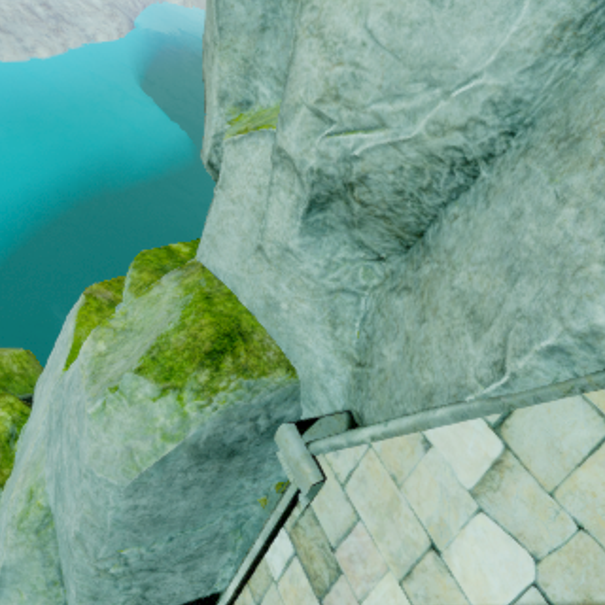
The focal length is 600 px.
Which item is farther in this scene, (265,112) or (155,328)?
(155,328)

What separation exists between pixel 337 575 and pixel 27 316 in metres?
33.1

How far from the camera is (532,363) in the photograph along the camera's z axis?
280cm

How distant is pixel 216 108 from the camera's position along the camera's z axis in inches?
204

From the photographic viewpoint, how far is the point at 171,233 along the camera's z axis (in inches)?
1770

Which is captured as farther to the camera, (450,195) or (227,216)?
(227,216)

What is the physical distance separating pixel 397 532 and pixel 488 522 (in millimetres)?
659

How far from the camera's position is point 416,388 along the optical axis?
3.69 meters

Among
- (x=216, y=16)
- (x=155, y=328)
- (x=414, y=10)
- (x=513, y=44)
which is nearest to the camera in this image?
(x=513, y=44)

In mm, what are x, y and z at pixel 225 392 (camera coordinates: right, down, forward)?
(-628, 669, 4895)

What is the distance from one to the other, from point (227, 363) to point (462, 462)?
217 cm

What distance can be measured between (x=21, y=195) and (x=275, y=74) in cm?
3200

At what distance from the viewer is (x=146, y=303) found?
225 inches

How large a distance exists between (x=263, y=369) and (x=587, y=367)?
2790 mm

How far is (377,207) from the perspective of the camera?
3931mm

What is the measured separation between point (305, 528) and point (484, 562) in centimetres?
149

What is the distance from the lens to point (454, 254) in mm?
3479

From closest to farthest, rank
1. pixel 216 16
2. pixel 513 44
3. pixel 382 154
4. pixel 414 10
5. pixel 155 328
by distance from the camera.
pixel 513 44 < pixel 414 10 < pixel 382 154 < pixel 216 16 < pixel 155 328

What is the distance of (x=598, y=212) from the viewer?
249 centimetres

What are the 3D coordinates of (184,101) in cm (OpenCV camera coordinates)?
(-1343, -2282, 6464)

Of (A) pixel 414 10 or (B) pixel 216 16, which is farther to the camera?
(B) pixel 216 16

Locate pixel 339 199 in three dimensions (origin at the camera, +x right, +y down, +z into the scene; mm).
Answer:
(233, -712, 4086)

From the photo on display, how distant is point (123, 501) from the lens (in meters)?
5.09
